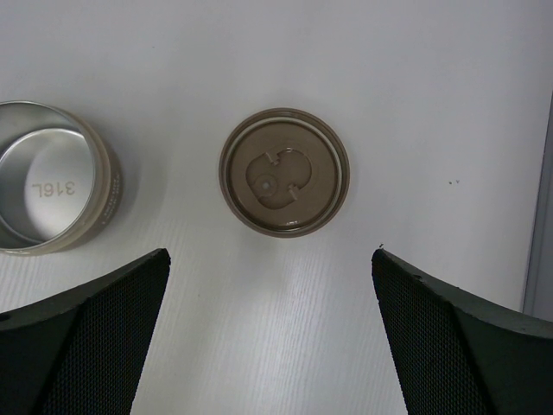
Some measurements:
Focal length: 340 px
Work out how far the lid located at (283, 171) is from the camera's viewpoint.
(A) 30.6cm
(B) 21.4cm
A
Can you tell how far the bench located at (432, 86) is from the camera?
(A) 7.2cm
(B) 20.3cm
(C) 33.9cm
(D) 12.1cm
C
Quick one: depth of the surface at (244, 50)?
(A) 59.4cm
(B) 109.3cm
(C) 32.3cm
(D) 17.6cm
C
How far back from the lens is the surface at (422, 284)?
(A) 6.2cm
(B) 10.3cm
B
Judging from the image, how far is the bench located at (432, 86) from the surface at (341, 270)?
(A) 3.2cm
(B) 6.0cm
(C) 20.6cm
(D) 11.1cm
C
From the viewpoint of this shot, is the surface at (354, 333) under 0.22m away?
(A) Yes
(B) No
B
